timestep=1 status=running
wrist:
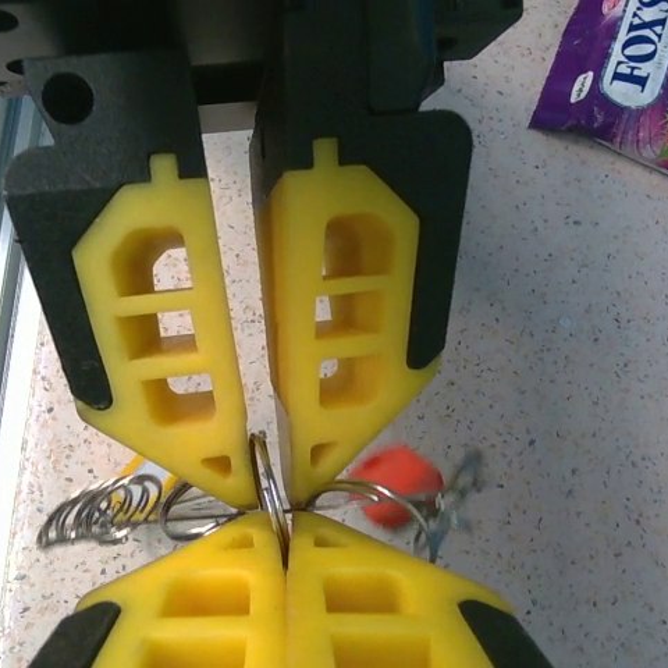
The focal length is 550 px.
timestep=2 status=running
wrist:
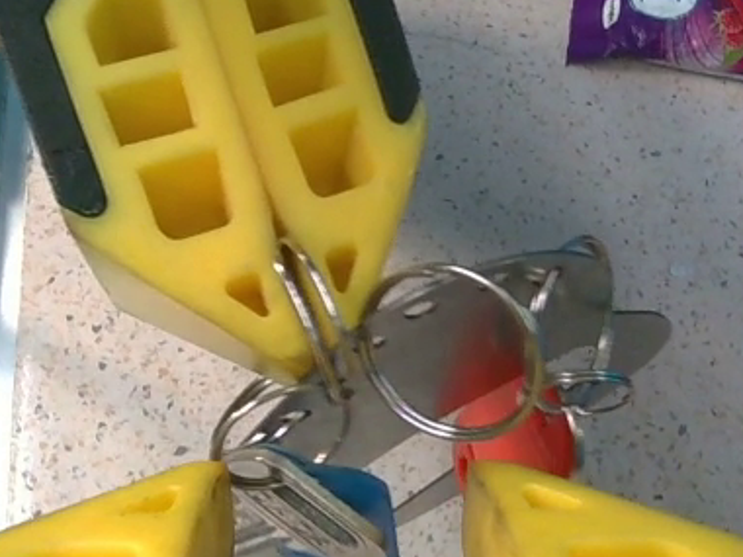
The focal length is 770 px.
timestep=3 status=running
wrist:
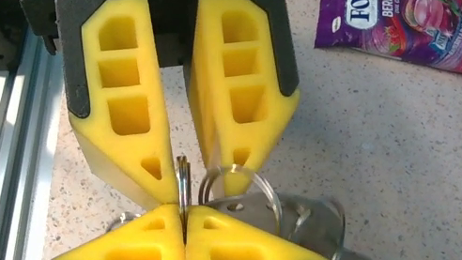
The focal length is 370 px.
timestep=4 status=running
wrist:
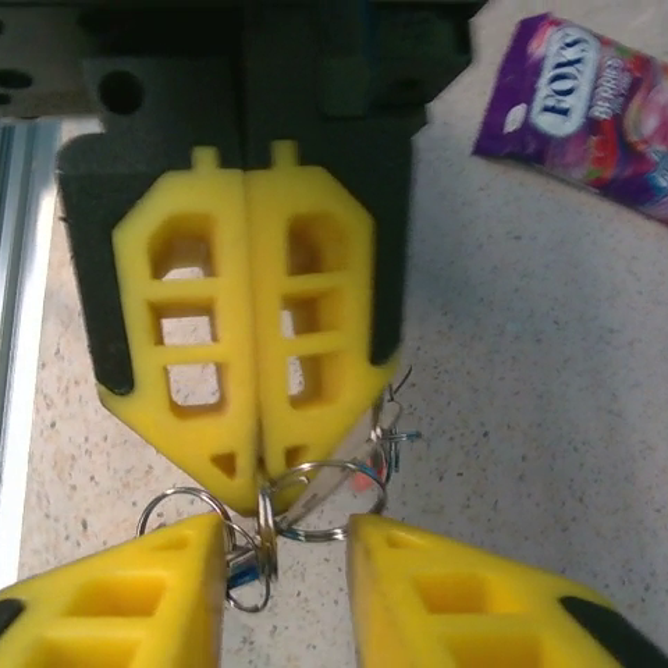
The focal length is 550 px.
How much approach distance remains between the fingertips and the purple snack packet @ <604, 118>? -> around 325 millimetres
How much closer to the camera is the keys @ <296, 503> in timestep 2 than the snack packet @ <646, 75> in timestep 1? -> 205 millimetres
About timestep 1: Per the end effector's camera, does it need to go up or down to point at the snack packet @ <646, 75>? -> up
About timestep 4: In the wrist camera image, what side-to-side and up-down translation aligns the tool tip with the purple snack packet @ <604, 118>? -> right 217 millimetres, up 45 millimetres
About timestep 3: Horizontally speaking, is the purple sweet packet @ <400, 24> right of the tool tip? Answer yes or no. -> yes
